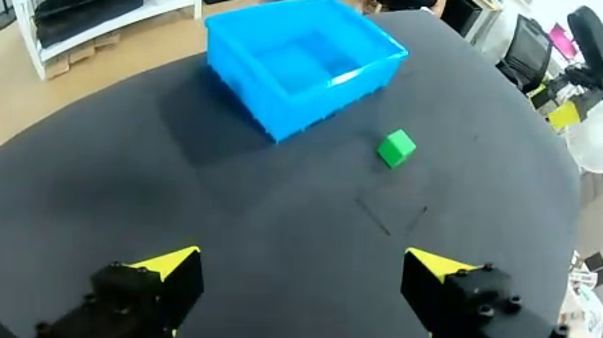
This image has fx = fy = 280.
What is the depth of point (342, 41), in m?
0.429
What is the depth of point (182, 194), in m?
0.244
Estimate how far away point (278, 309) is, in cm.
20.4
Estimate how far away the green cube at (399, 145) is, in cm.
32.8
